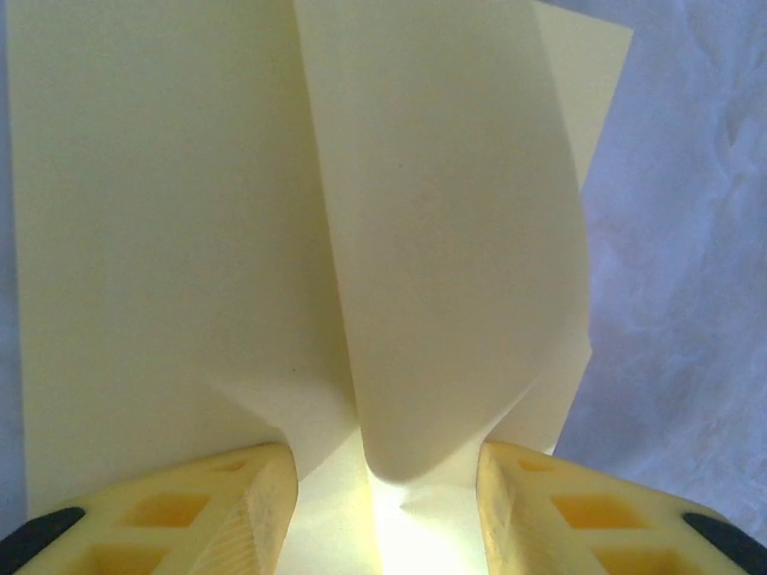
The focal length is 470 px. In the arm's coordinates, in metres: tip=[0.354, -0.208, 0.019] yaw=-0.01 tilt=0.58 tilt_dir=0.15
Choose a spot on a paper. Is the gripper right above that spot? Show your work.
Paper: pixel (195, 312)
Spot straight below the gripper: (363, 445)
Error right in the picture ≈ -0.028 m
Error up in the picture ≈ 0.037 m
Picture right, in the arm's axes = (cos(yaw), sin(yaw)) = (cos(-0.01), sin(-0.01)) = (1.000, -0.010)
Picture up, in the arm's axes = (-sin(yaw), cos(yaw)) = (0.010, 1.000)
Move = error right · picture right + error up · picture up = -0.028 · (1.000, -0.010) + 0.037 · (0.010, 1.000) = (-0.028, 0.037) m
New position = tip + move = (0.354, -0.208) + (-0.028, 0.037) = (0.326, -0.171) m
Distance to move = √((-0.028)² + 0.037²) = 0.046 m
Lined up (within 0.02 m)? 0.046 ≥ 0.02, so no
